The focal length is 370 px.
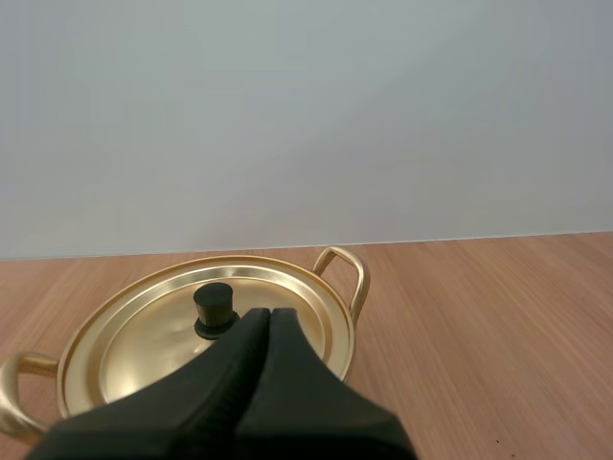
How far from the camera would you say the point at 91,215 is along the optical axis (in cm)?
40.7

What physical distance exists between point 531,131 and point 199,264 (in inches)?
14.91

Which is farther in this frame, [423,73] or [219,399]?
[423,73]

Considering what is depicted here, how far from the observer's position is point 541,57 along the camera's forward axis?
1.227 feet

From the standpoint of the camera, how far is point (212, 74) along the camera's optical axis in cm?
34.9

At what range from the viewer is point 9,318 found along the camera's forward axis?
1.111 ft

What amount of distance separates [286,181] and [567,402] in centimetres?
31.2

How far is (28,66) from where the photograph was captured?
0.329 m

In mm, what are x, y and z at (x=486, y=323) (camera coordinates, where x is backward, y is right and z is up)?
(-337, 157, -86)

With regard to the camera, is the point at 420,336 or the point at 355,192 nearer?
the point at 420,336

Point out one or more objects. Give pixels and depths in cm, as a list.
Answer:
- black knob [214, 306]: 20.2 cm
- lid [144, 341]: 21.2 cm

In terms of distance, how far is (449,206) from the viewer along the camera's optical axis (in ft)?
1.470

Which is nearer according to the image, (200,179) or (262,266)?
(262,266)

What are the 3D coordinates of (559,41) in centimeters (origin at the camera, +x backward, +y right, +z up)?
(-36.9, 24.7, 18.8)

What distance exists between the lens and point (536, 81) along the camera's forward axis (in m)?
0.386

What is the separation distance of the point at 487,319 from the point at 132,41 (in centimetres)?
40.7

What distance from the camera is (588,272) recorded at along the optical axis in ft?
1.343

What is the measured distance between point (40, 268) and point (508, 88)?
0.542 m
